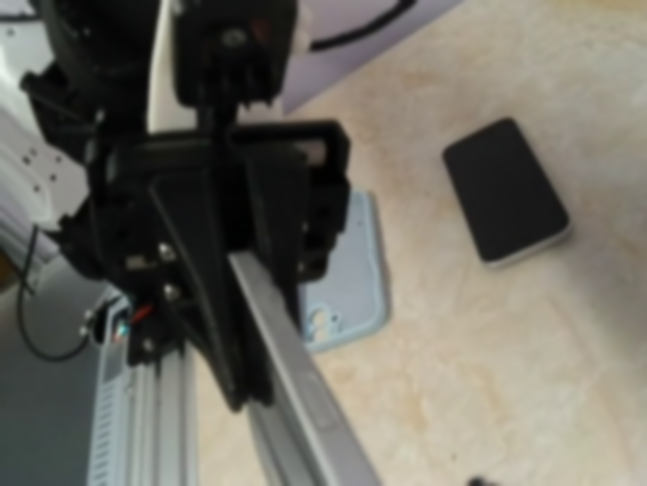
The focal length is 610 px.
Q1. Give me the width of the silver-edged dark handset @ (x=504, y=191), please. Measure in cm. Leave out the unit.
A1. 6.9

